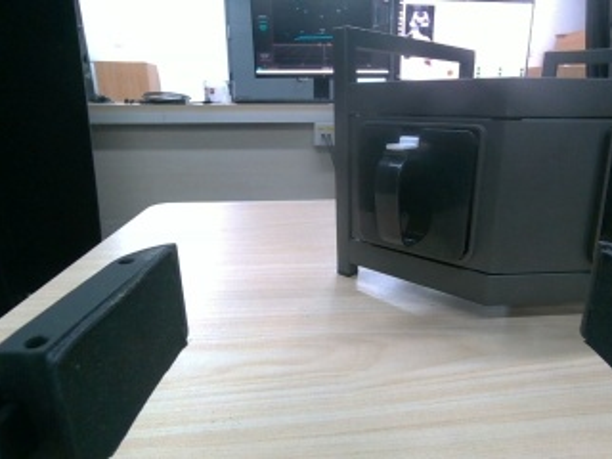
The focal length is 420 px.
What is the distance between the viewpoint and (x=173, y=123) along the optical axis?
1.54 meters

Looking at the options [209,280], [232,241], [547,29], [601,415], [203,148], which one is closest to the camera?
[601,415]

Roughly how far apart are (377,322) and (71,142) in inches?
49.35

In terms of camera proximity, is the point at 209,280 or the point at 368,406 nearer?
the point at 368,406

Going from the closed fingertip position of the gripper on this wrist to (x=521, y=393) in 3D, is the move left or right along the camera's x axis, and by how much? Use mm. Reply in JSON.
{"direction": "right", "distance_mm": 83}

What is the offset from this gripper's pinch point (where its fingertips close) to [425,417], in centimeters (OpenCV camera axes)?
(3.3, 7.5, 6.6)

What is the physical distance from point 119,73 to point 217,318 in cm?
382.1

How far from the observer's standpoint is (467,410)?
0.592 feet

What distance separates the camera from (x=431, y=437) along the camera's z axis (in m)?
0.17

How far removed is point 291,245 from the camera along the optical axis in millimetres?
416

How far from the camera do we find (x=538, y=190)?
9.03 inches

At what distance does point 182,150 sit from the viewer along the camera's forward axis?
5.179ft

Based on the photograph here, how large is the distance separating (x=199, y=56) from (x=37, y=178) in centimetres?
270.8

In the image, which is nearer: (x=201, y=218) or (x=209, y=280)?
(x=209, y=280)

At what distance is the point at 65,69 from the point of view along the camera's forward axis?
1.22 m

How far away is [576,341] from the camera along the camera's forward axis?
0.23 m

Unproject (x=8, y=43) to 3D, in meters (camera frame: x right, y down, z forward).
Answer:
(-0.784, -0.495, 1.171)

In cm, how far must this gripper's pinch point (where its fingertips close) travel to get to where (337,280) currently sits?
22.1

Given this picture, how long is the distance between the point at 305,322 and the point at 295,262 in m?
0.11

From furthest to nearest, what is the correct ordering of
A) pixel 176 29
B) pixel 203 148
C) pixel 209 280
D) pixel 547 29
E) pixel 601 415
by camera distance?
pixel 176 29 → pixel 547 29 → pixel 203 148 → pixel 209 280 → pixel 601 415

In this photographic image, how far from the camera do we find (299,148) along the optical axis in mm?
1604

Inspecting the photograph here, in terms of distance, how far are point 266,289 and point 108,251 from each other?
7.69 inches

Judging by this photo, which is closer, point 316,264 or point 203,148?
point 316,264

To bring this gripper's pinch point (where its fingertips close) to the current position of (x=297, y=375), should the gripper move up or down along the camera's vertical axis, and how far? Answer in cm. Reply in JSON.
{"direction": "down", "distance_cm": 6.6}

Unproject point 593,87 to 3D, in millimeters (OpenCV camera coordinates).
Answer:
(158, -78, 214)

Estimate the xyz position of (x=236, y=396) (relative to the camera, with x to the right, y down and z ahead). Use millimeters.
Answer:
(-32, 78, 198)

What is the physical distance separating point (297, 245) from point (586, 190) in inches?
10.12
